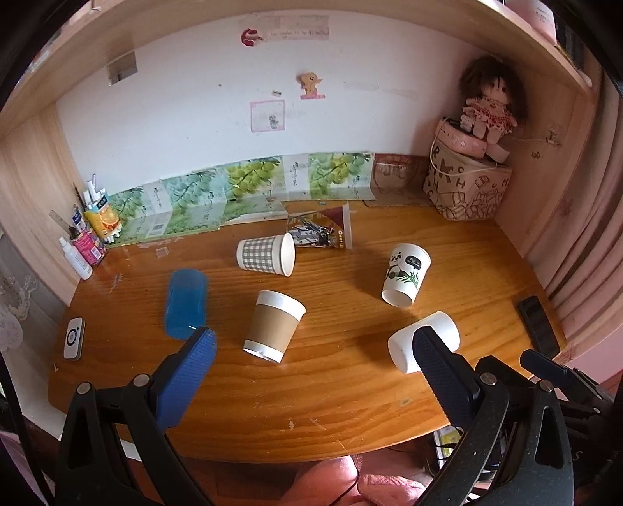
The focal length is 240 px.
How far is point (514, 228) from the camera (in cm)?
45.0
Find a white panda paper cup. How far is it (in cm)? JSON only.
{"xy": [409, 260], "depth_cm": 34.7}
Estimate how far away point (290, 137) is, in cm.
46.5
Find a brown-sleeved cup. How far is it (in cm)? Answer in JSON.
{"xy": [277, 315], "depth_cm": 29.5}
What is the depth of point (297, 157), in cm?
50.4
